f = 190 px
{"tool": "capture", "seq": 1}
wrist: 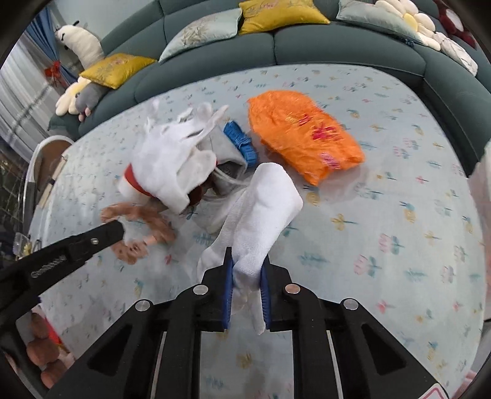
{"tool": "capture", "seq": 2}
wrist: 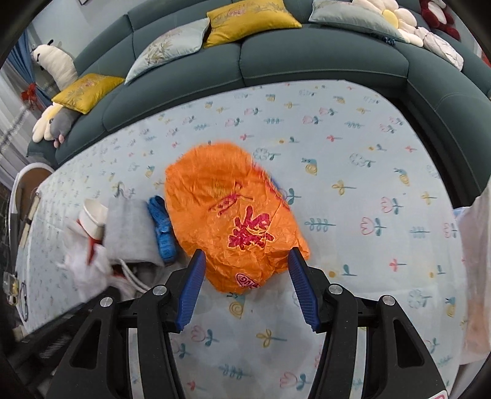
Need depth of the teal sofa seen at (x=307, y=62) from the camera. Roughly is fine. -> 48cm.
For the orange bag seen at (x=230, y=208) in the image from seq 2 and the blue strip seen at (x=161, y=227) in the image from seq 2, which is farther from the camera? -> The blue strip.
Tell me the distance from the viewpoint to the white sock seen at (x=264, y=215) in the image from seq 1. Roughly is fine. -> 10cm.
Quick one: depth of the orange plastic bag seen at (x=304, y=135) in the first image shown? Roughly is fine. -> 16cm.
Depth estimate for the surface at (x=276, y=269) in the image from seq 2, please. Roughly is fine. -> 12cm.
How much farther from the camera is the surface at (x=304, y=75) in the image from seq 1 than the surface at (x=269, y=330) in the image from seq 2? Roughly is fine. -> 14cm.
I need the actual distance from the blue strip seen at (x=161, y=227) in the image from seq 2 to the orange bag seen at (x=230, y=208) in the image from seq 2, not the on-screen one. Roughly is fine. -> 7cm.
